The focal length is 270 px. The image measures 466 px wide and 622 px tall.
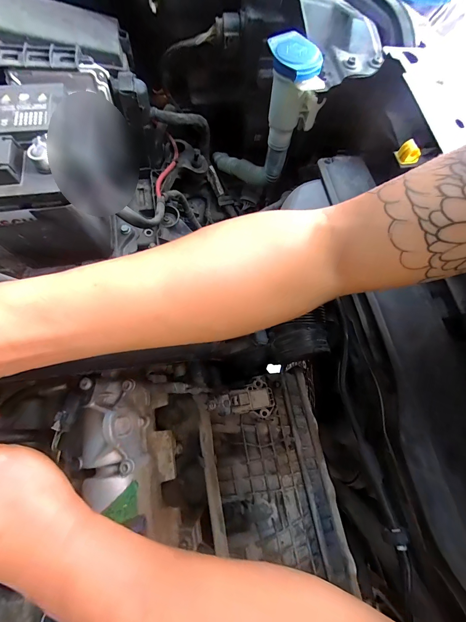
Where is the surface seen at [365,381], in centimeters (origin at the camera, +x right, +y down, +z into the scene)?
(19.4, 10.3, 39.9)

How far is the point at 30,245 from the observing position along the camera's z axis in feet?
1.278

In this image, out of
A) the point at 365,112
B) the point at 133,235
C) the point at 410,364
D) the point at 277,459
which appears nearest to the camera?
the point at 410,364

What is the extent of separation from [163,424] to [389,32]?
586 millimetres

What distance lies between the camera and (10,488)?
164 millimetres

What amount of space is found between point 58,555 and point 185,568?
0.260 ft

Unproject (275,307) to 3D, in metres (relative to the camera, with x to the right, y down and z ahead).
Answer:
(0.034, -0.003, 0.222)

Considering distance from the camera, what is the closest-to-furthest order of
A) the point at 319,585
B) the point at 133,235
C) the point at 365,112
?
the point at 319,585 < the point at 365,112 < the point at 133,235

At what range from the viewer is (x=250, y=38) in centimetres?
39.4

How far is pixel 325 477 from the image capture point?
34.9 centimetres

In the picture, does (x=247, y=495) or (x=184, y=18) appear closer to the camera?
(x=247, y=495)

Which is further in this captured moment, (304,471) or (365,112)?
(365,112)

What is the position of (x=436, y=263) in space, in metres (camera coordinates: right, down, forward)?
(0.138, -0.032, 0.184)

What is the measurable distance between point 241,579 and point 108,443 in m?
0.165

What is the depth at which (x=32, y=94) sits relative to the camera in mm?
339

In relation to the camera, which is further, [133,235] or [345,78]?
[133,235]

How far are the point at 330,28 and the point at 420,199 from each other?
1.158 feet

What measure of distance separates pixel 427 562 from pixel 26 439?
1.375ft

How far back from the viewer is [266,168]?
51.2cm

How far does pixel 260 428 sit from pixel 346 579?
0.186m

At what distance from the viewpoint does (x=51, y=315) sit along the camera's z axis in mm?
163

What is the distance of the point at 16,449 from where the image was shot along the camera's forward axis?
17.9 cm

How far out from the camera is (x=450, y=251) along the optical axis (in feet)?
0.577
